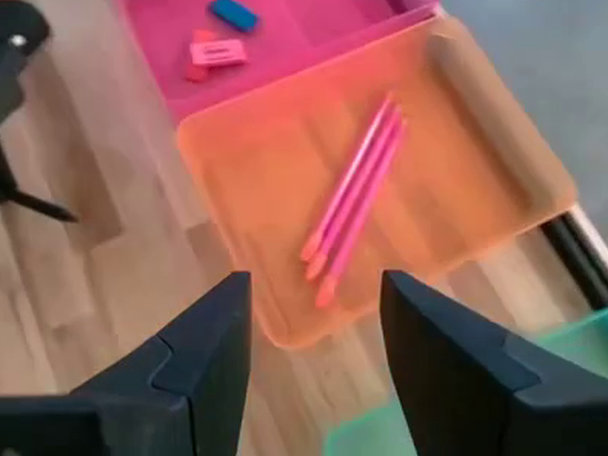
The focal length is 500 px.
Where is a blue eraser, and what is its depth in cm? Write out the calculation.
Pixel: (230, 11)
Edge pixels: (214, 1), (253, 25)
Span in pixels = sqrt((253 - 214)^2 + (25 - 1)^2) = 46 px
Real span: about 4.6 cm
Distance = focal length * real span / span in pixels = 500 * 4.6 / 46 = 50.0 cm
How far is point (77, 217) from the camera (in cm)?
41.5
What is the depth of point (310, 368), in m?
0.385
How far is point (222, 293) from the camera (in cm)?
9.2
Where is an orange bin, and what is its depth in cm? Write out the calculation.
Pixel: (479, 182)
Edge pixels: (226, 243), (509, 94)
Span in pixels = sqrt((509 - 226)^2 + (243 - 94)^2) = 320 px
Real span: about 26.6 cm
Distance = focal length * real span / span in pixels = 500 * 26.6 / 320 = 41.6 cm
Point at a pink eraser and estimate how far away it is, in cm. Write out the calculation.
Pixel: (216, 53)
Edge pixels: (191, 53), (245, 53)
Span in pixels = 245 - 191 = 54 px
Real span: about 5.0 cm
Distance = focal length * real span / span in pixels = 500 * 5.0 / 54 = 46.3 cm
